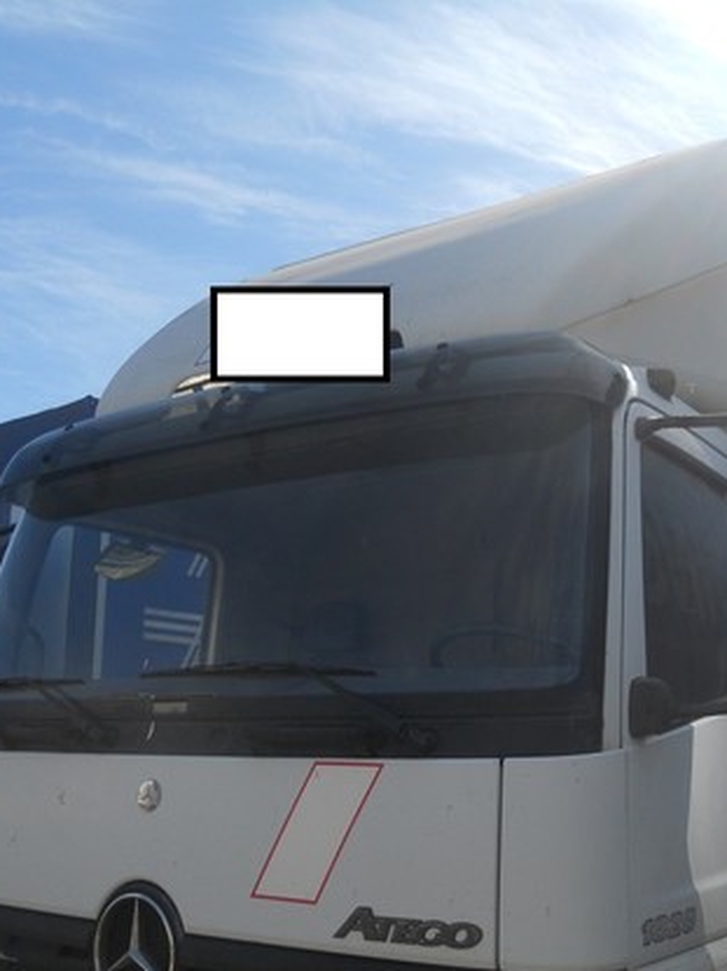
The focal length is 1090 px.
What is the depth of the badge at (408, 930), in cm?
218.0
